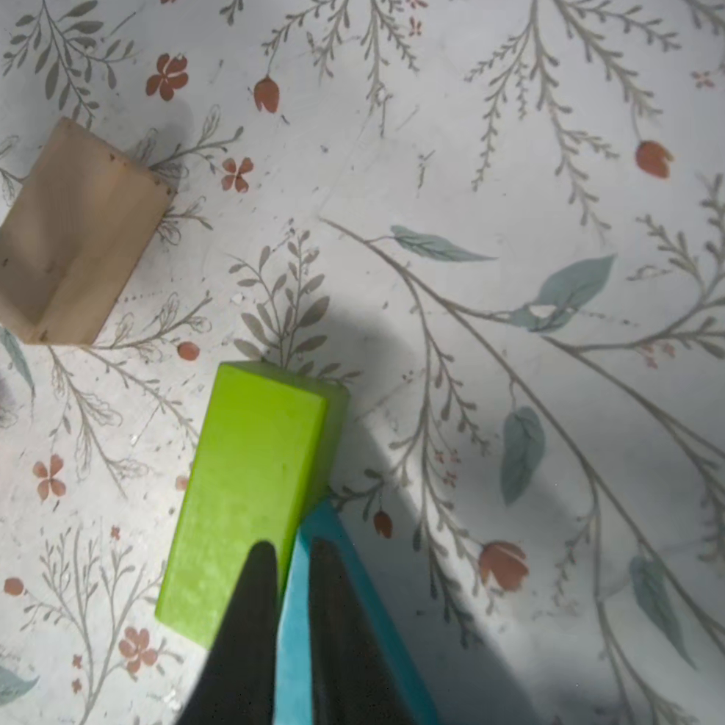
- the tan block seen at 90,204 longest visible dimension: 5.8 cm
